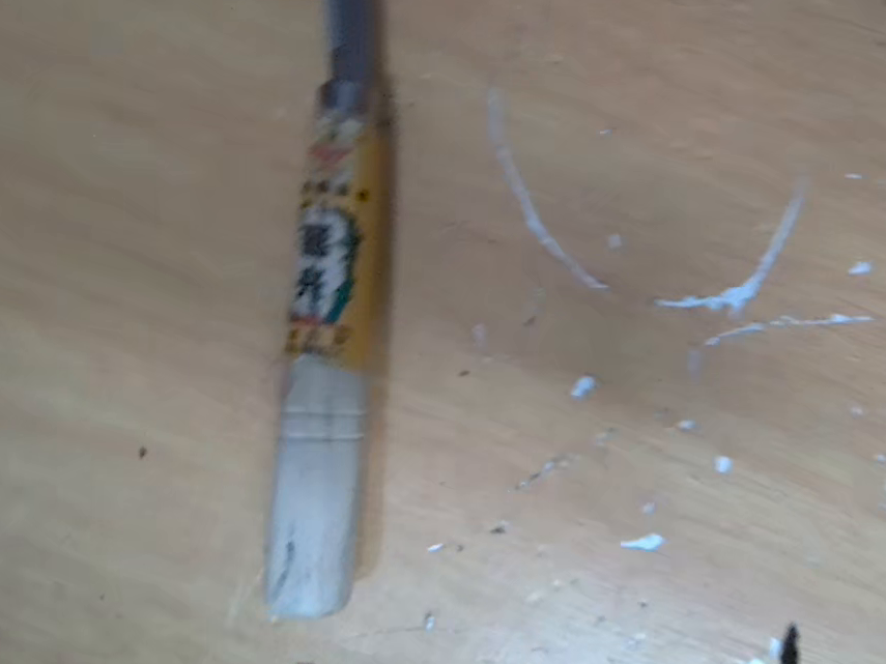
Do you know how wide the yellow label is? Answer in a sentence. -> The physical width of the yellow label comes out to 2.4 cm.
